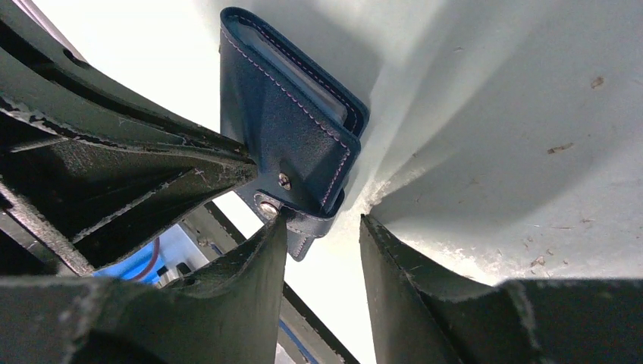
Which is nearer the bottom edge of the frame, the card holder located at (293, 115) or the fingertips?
the fingertips
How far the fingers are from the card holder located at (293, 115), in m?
0.052
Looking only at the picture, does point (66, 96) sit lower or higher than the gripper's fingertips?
higher
